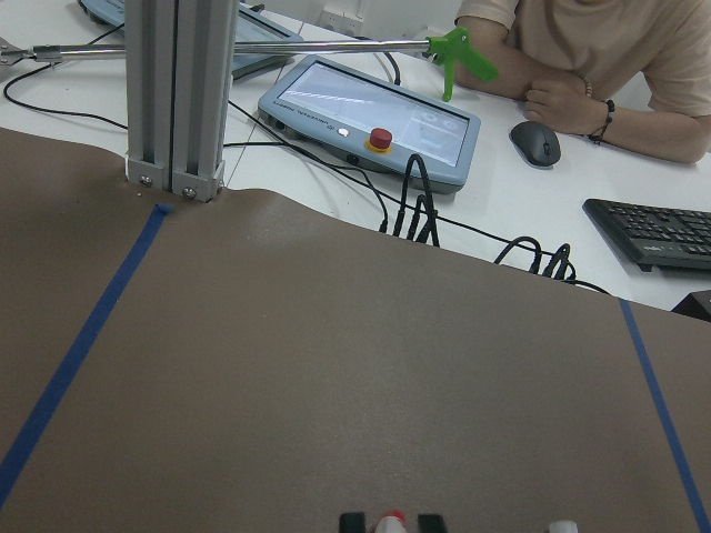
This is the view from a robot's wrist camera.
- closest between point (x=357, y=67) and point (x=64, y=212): Point (x=64, y=212).
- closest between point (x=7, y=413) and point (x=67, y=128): Point (x=7, y=413).
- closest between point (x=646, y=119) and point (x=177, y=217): Point (x=177, y=217).
